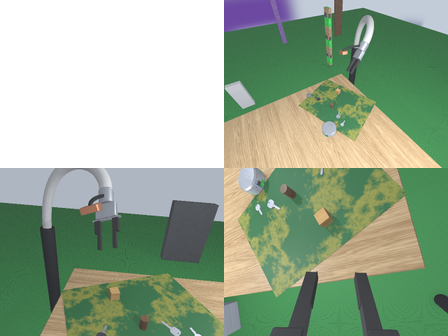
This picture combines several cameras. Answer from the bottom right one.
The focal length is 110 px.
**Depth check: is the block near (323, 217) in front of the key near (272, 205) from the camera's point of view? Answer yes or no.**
yes

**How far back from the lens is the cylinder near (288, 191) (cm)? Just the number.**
28.6

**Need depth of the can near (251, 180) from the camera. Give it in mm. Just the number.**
326

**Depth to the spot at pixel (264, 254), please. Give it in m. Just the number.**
0.357

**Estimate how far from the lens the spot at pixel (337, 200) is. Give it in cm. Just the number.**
26.8

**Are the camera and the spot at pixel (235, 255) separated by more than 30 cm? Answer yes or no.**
yes

